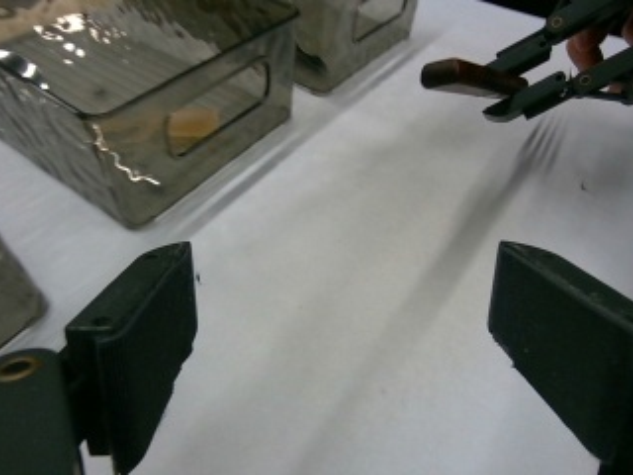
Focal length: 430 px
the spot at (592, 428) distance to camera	2.8in
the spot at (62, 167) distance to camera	9.4in
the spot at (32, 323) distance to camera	7.8in
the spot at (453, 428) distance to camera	7.3in
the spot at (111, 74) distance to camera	13.3in
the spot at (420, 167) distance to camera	11.6in
